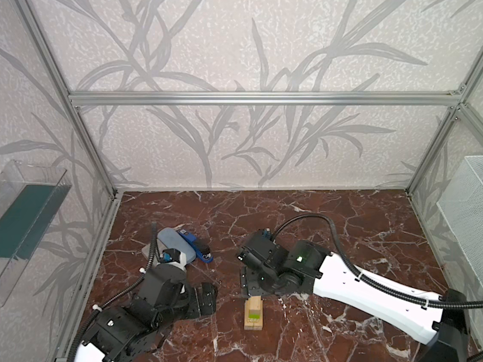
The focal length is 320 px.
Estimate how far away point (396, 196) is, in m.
1.230
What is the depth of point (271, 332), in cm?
88.6
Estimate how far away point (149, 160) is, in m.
1.176
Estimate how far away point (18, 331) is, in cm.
78.6
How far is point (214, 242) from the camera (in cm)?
108.8
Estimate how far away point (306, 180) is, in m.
1.261
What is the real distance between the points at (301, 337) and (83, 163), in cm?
91.9
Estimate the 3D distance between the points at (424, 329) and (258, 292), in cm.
32.2
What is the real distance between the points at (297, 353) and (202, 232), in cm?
50.4
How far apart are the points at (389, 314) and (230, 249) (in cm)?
65.5
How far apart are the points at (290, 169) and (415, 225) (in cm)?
49.8
